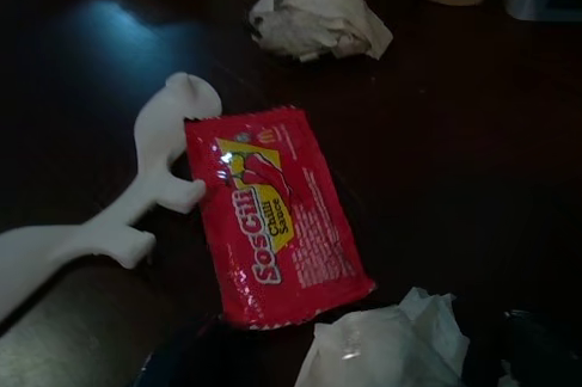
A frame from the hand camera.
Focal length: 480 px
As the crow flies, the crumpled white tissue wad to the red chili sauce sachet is 4.5 cm.
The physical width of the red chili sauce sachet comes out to 3.4 cm.
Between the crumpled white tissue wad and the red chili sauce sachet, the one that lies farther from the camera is the red chili sauce sachet.
